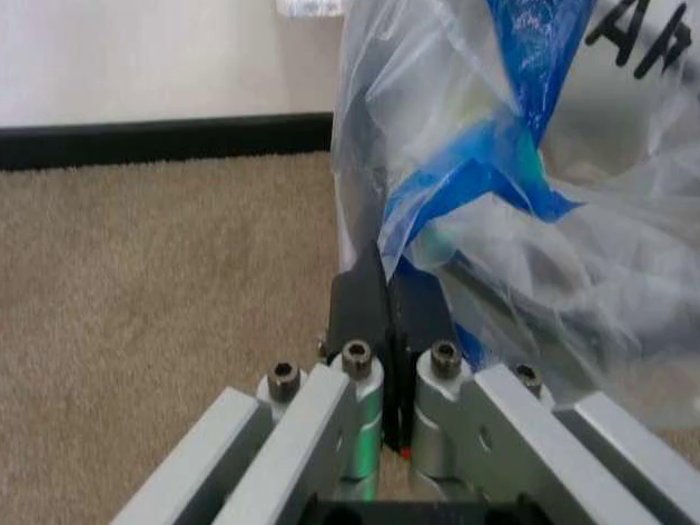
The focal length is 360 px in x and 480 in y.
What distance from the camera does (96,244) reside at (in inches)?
17.50

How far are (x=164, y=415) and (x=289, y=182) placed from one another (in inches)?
10.87

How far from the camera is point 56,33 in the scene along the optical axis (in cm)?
39.1

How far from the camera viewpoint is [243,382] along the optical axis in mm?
391

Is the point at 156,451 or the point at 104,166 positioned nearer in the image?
the point at 156,451

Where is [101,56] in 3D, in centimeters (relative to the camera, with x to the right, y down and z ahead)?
(-28.9, -18.0, 41.3)

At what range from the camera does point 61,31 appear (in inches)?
15.32

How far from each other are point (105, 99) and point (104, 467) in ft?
1.076

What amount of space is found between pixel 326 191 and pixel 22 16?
36.3 cm

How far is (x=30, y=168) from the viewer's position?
0.481 metres

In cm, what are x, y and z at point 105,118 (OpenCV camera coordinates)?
(-31.9, -14.1, 46.3)

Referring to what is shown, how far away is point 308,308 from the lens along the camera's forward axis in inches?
17.24

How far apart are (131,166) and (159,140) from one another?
52 millimetres

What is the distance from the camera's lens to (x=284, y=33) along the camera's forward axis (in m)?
0.433

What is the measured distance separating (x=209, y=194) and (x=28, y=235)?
0.218m

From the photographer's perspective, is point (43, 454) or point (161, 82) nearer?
point (43, 454)

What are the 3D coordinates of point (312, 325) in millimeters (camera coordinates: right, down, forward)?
(-45, 56, 428)

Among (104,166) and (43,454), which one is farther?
(104,166)

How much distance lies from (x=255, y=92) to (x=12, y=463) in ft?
1.290

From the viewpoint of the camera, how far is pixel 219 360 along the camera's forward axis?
1.311 ft

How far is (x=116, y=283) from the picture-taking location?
0.425m
